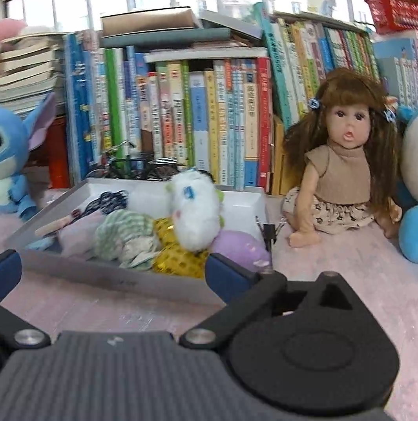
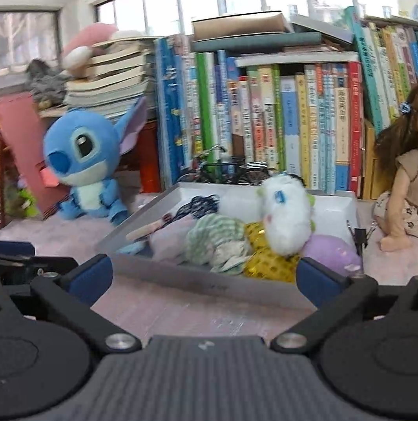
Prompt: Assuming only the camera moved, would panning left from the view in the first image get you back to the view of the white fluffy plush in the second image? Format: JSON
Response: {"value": "yes"}

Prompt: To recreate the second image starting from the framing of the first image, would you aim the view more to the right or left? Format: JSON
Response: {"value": "left"}

